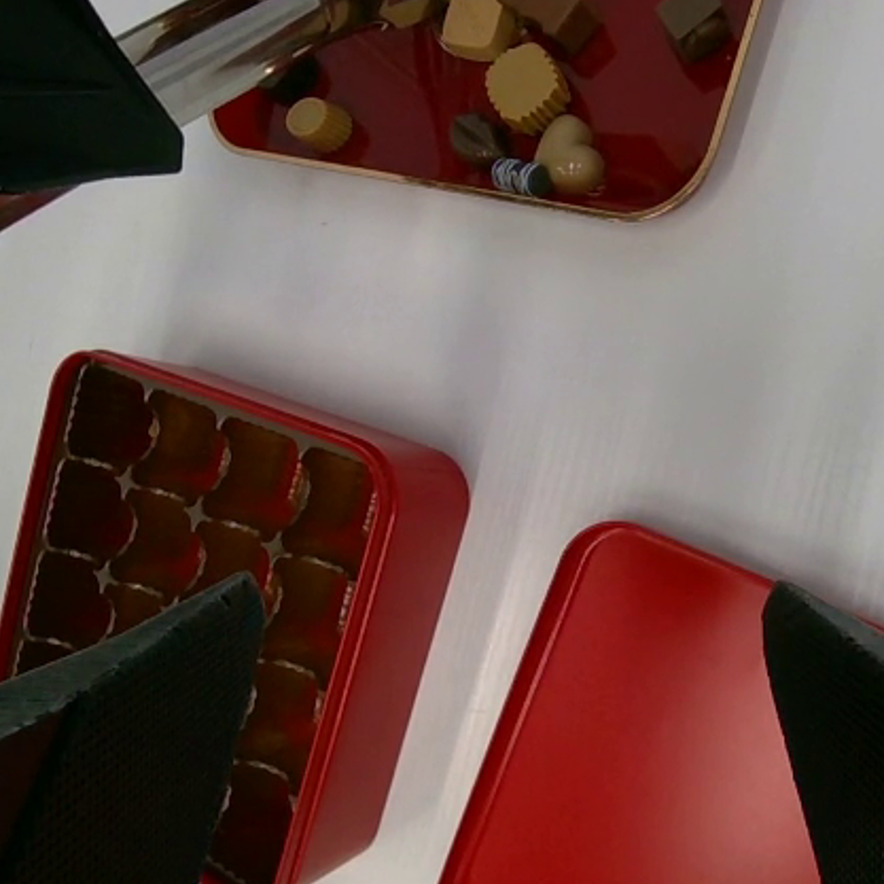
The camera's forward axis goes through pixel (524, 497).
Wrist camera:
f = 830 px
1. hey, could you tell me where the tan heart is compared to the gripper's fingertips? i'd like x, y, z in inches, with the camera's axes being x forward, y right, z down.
6.1, 0.7, -5.7
